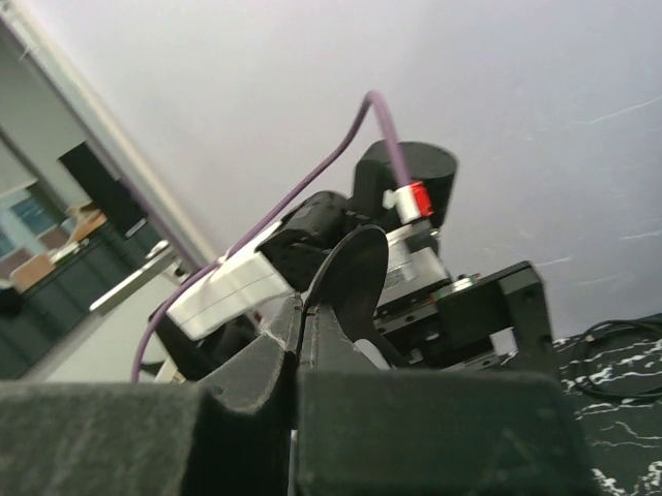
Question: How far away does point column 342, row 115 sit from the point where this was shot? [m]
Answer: about 0.661 meters

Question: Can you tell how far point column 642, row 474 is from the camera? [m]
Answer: about 0.518 meters

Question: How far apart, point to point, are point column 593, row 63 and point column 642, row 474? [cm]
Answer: about 50.0 centimeters

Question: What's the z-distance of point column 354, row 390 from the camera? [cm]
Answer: about 3.3 centimeters

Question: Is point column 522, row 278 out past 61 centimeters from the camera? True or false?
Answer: false

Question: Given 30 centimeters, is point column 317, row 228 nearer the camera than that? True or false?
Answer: false

